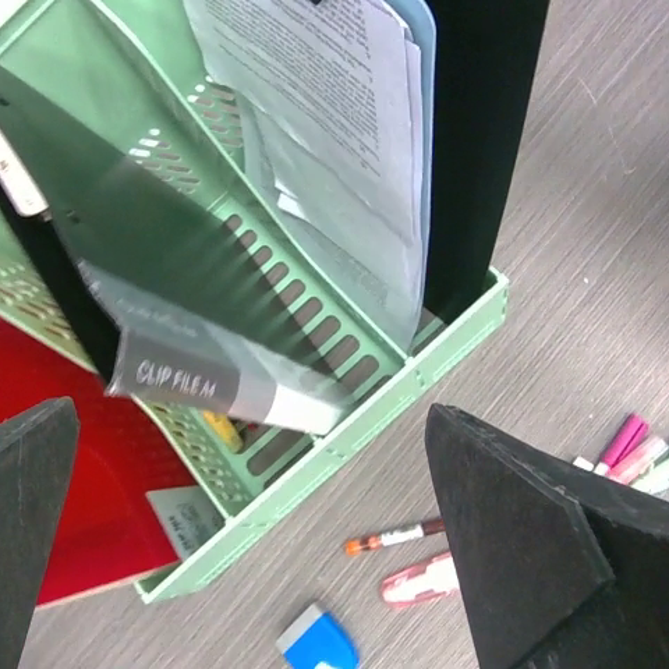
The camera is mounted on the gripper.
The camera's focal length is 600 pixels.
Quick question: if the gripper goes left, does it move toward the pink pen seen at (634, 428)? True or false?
False
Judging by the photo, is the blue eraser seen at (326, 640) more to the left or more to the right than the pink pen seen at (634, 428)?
Left
